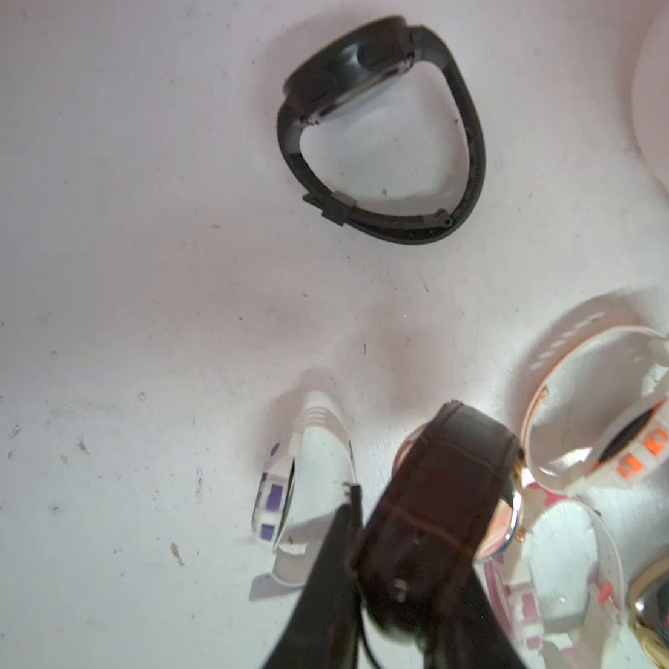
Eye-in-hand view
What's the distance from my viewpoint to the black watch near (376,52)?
4.5 in

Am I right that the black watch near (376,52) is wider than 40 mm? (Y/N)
Y

